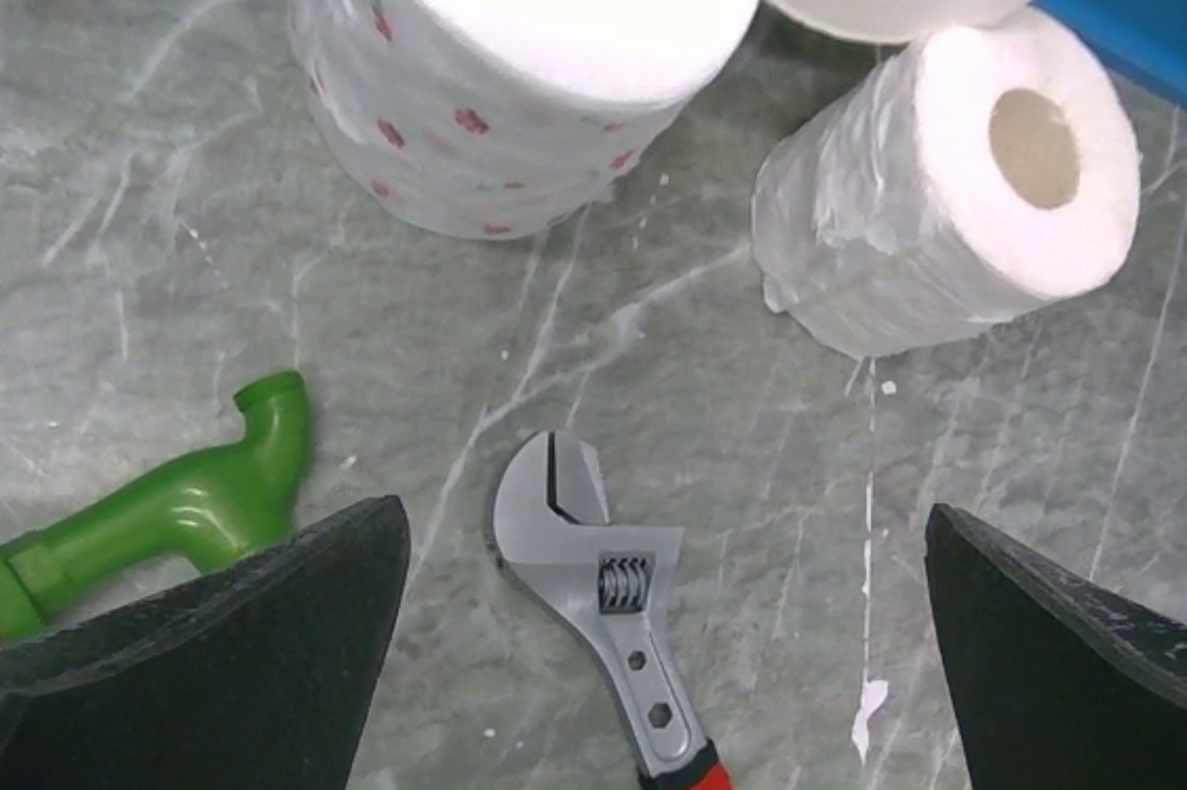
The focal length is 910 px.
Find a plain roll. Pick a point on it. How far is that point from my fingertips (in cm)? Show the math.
Where the fingertips would meet: at (662, 521), depth ≈ 14.9 cm
Plain roll: at (947, 192), depth ≈ 27.8 cm
Forward = object depth − fingertip depth = 27.8 − 14.9 = 12.9 cm
Right of the fingertips ≈ 8.2 cm
Down from the fingertips ≈ -8.5 cm
Distance = √(forward² + right² + down²) = √(12.9² + 8.2² + (-8.5)²) = 17.5 cm
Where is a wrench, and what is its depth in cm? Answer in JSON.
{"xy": [593, 565], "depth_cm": 30.6}
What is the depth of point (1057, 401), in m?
0.43
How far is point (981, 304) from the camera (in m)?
0.30
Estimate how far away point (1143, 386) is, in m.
0.46
